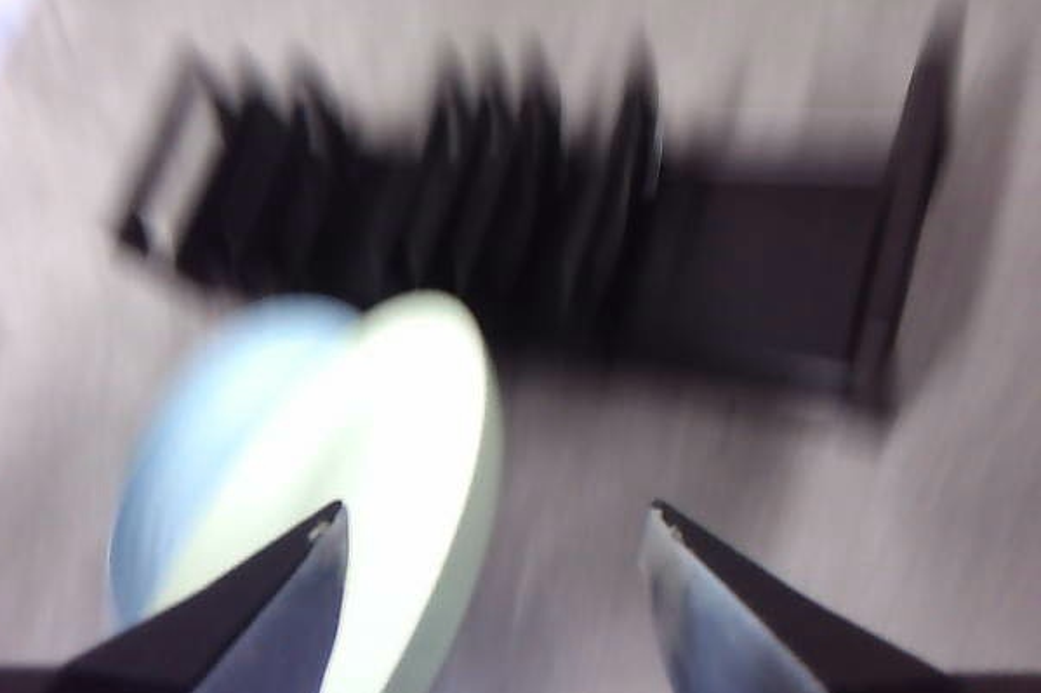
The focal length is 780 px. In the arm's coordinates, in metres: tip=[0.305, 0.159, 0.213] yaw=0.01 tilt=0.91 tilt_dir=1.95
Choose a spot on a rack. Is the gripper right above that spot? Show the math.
Rack: pixel (765, 283)
Where the gripper would land: (715, 653)
Error right in the picture ≈ 0.040 m
Error up in the picture ≈ 0.148 m
Picture right, in the arm's axes = (cos(yaw), sin(yaw)) = (cos(0.01), sin(0.01)) = (1.000, 0.010)
Picture up, in the arm's axes = (-sin(yaw), cos(yaw)) = (-0.010, 1.000)
Move = error right × picture right + error up × picture up = 0.040 × (1.000, 0.010) + 0.148 × (-0.010, 1.000) = (0.039, 0.148) m
New position = tip + move = (0.305, 0.159) + (0.039, 0.148) = (0.344, 0.307) m
Length of the move = √(0.039² + 0.148²) = 0.153 m
Lined up (within 0.02 m)? 0.153 ≥ 0.02, so no
